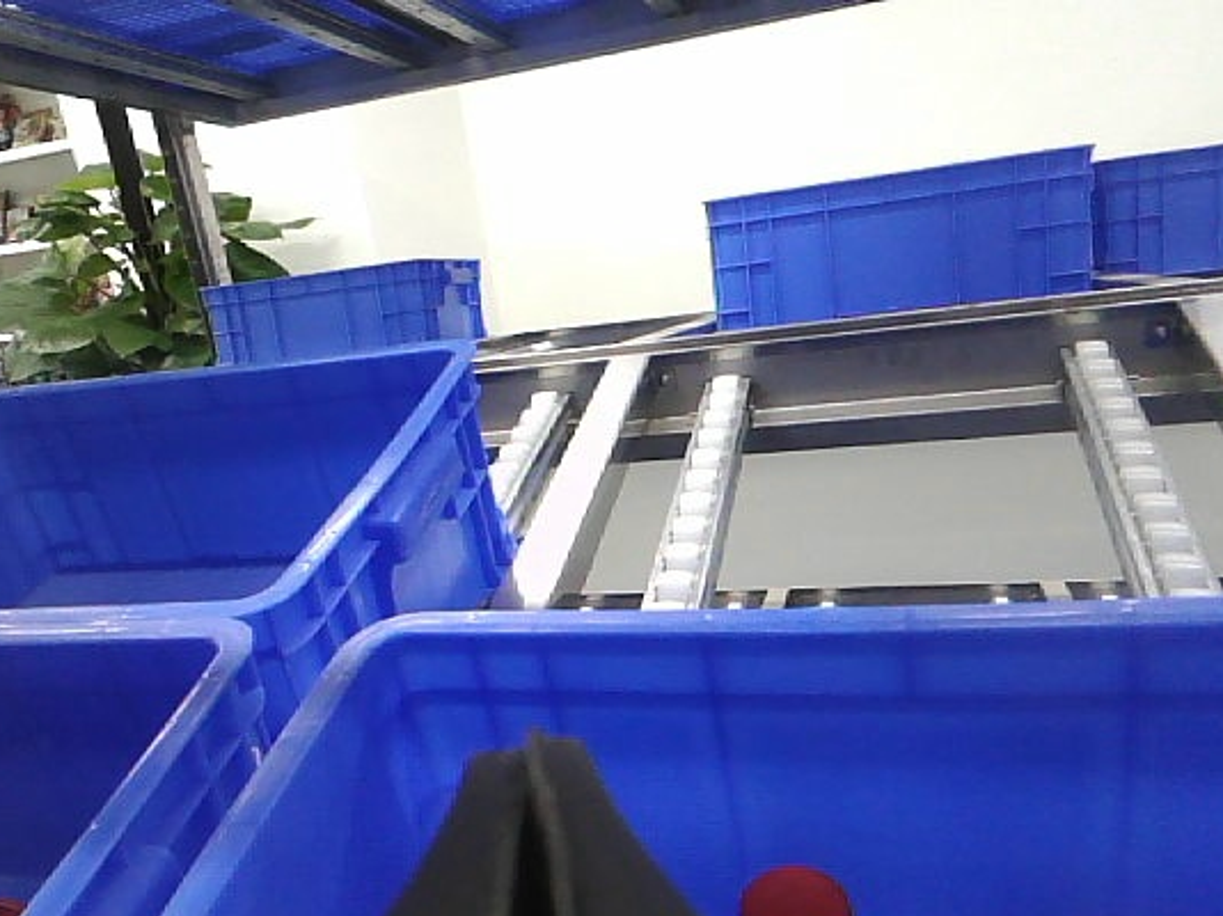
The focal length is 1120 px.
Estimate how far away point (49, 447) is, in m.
0.89
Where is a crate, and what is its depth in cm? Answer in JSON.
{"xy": [983, 230], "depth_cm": 131.4}
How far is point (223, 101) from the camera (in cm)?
208.6
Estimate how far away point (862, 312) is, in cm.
138.0
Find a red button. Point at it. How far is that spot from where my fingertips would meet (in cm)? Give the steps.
Where the fingertips would meet: pixel (535, 832), depth ≈ 11.7 cm
Red button: pixel (795, 905), depth ≈ 40.1 cm
Forward = object depth - fingertip depth = 40.1 - 11.7 = 28.4 cm
Right of the fingertips ≈ 9.9 cm
Down from the fingertips ≈ 10.3 cm
Distance = sqrt(forward^2 + right^2 + down^2) = sqrt(28.4^2 + 9.9^2 + 10.3^2) = 31.8 cm
